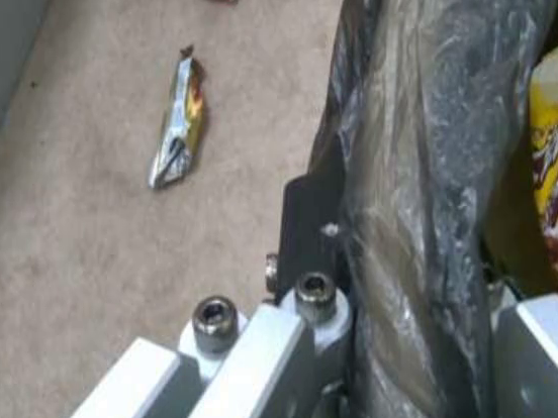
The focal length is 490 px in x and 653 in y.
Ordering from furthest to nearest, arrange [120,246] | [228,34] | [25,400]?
1. [228,34]
2. [120,246]
3. [25,400]

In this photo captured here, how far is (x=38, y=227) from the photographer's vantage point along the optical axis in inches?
28.36

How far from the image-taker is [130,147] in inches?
30.99

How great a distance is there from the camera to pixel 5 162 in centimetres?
79.8

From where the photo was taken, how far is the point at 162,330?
0.613 m

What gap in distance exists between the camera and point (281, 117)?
2.561 ft

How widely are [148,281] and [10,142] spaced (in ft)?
1.130

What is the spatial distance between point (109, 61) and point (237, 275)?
1.474 feet

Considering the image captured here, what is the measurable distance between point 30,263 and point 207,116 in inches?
11.66

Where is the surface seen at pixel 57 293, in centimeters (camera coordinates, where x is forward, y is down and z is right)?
(66.3, 8.1, -28.4)

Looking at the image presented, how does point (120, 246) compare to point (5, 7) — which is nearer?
point (120, 246)

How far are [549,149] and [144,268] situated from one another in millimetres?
537

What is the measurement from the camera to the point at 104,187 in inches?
29.44

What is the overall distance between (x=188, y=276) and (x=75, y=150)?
0.283 metres

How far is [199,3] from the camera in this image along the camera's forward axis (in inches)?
37.91

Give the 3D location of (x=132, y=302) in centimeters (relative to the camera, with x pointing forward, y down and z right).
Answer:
(64.2, 8.8, -18.1)

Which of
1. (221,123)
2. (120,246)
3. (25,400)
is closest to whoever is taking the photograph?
(25,400)

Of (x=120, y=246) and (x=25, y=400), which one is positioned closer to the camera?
(x=25, y=400)

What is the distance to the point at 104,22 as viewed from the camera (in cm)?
96.3

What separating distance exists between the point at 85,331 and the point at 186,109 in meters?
0.293

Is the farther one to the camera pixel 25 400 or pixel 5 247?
pixel 5 247

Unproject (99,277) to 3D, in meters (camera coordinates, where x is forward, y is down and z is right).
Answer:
(0.666, 0.066, -0.232)

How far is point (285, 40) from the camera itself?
876 millimetres
